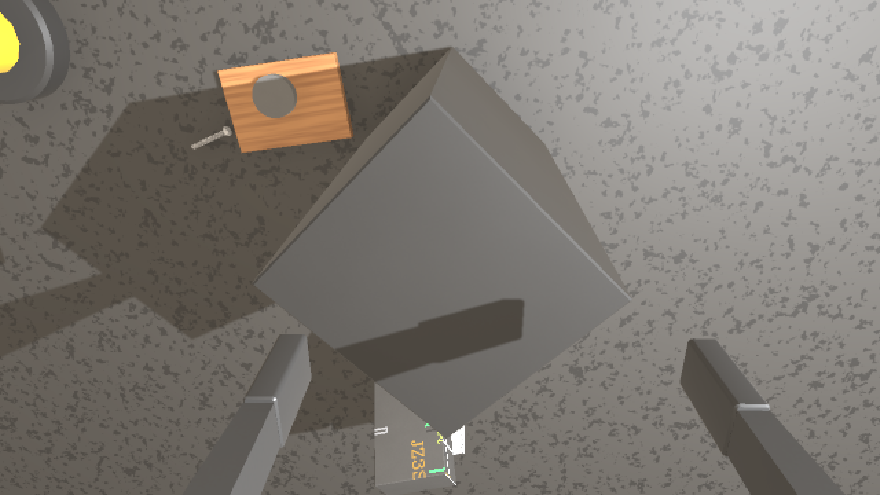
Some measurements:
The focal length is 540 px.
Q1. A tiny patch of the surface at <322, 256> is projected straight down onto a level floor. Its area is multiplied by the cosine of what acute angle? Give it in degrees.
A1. 0

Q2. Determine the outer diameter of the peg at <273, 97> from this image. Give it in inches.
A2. 1.2

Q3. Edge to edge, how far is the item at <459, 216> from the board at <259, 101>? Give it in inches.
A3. 0.4

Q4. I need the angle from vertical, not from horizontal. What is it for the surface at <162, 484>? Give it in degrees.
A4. 90

